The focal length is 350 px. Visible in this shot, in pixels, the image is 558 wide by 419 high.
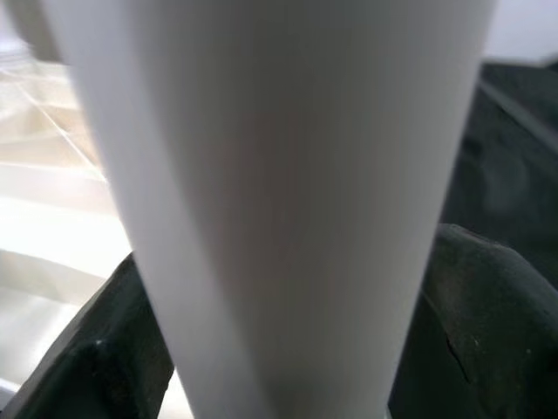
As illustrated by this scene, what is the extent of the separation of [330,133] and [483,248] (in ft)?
0.142

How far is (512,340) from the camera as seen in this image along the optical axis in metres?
0.061

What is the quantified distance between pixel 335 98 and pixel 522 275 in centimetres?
5.0

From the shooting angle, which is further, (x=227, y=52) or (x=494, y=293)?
(x=494, y=293)

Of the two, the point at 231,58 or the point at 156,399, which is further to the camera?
the point at 156,399

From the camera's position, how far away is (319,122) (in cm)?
4.5

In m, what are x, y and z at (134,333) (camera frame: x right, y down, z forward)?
(-0.025, 0.022, 0.061)

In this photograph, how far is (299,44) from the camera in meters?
0.041

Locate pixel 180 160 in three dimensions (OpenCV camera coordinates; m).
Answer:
(-0.014, -0.007, 0.051)

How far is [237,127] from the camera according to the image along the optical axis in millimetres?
46

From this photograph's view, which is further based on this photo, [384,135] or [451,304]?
[451,304]

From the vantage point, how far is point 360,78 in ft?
0.146

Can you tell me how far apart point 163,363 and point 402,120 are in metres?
0.061

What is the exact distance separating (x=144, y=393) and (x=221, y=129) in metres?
0.049

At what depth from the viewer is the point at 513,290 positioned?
0.208ft

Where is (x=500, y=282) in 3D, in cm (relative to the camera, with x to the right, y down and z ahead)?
(4.1, 1.4, 6.5)

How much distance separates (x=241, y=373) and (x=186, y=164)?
0.038m

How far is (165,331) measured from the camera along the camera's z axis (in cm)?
6.9

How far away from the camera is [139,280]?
6.7 centimetres

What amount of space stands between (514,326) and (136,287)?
0.068m

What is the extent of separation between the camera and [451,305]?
0.075m
